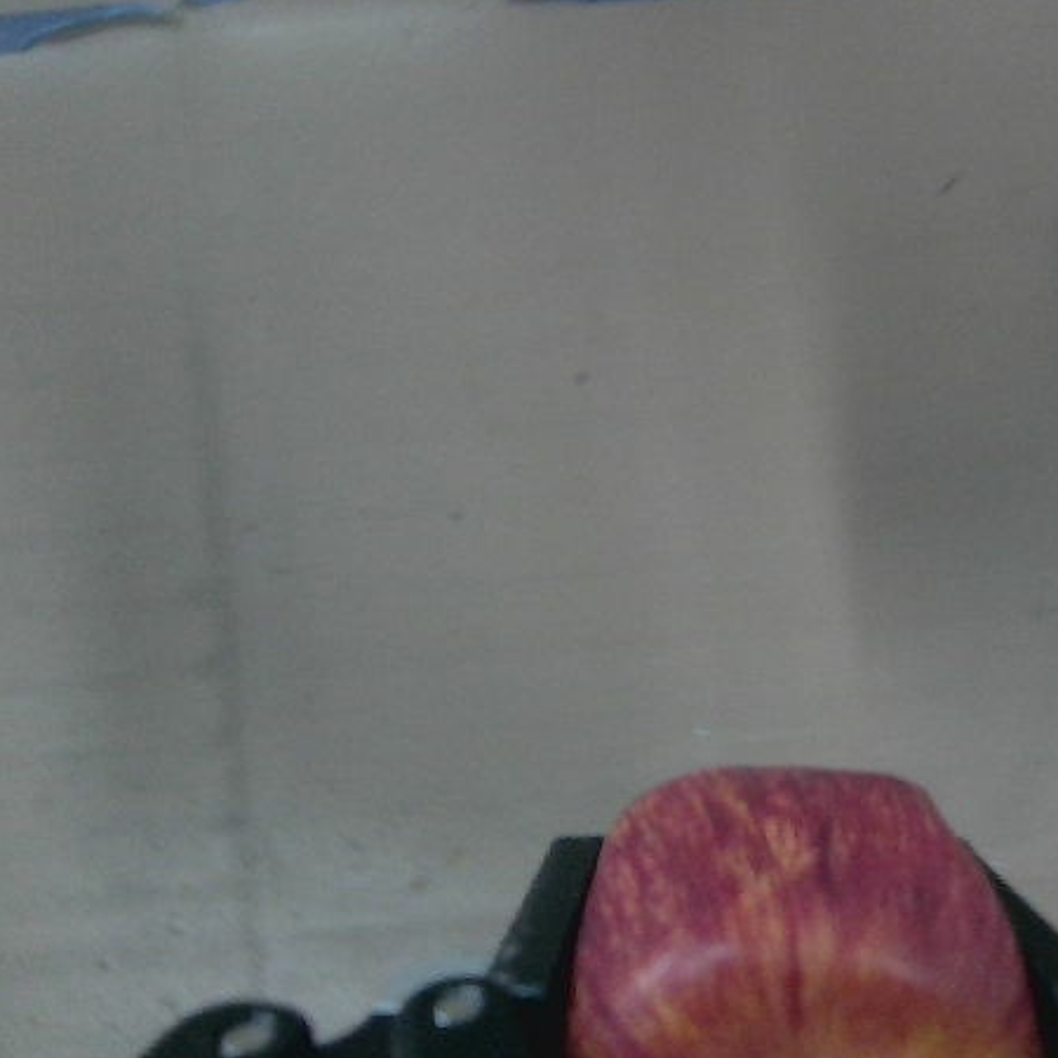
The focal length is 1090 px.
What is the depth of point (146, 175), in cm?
27.3
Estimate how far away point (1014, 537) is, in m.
0.28
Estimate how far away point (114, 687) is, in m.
0.28
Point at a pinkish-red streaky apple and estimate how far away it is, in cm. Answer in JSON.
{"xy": [784, 915], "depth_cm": 11.4}
